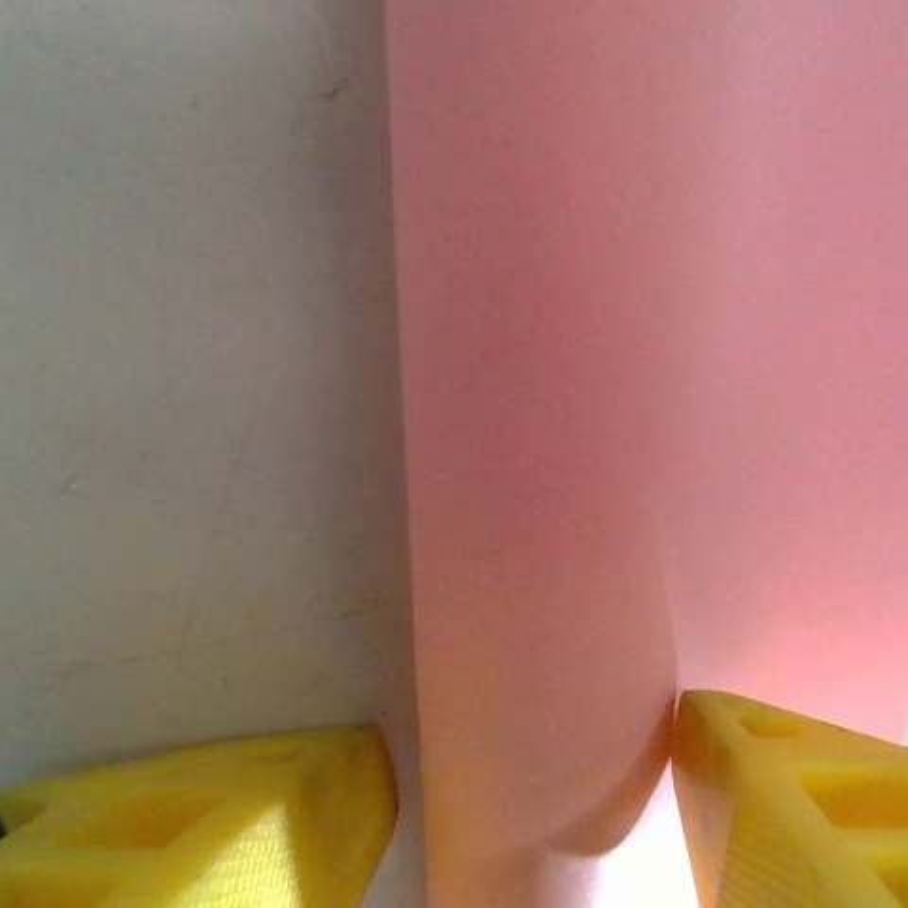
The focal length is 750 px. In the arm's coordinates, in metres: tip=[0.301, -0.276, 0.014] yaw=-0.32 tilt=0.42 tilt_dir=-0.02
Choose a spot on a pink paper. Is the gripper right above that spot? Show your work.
Pink paper: at (704, 235)
Spot straight below the gripper: (497, 729)
Offset right in the image ≈ 0.022 m
Offset up in the image ≈ 0.059 m
Image right, in the arm's axes = (cos(yaw), sin(yaw)) = (cos(-0.32), sin(-0.32)) = (0.949, -0.315)
Image up, in the arm's axes = (-sin(yaw), cos(yaw)) = (0.315, 0.949)
Move = offset right × image right + offset up × image up = 0.022 × (0.949, -0.315) + 0.059 × (0.315, 0.949) = (0.039, 0.049) m
Target = tip + move = (0.301, -0.276) + (0.039, 0.049) = (0.340, -0.227) m
Length of the move = √(0.039² + 0.049²) = 0.063 m
Lined up (within 0.02 m)? 0.063 ≥ 0.02, so no
